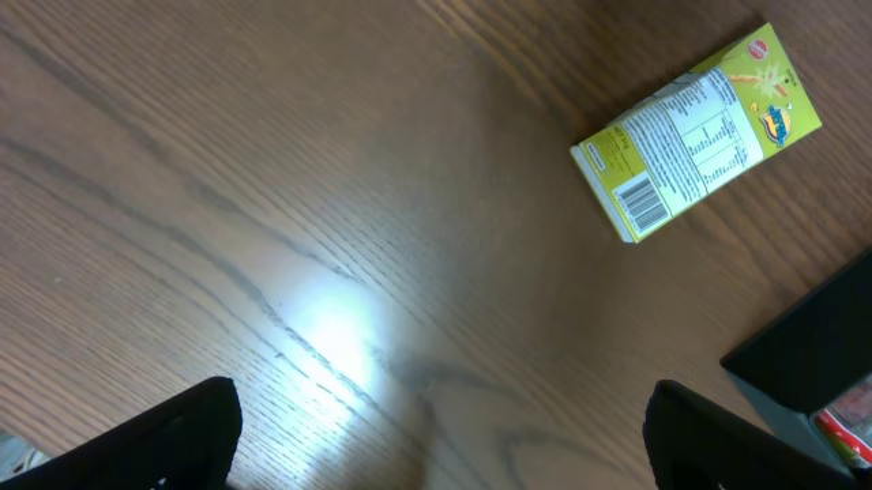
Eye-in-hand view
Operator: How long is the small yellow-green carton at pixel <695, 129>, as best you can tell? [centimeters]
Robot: approximately 15.1 cm
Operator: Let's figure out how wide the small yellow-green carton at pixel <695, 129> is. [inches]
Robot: approximately 3.0 in
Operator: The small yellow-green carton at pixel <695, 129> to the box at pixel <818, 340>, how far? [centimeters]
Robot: approximately 17.1 cm
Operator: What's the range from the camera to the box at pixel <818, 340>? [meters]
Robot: approximately 0.302 m
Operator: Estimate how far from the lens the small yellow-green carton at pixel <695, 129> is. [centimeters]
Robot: approximately 28.7 cm
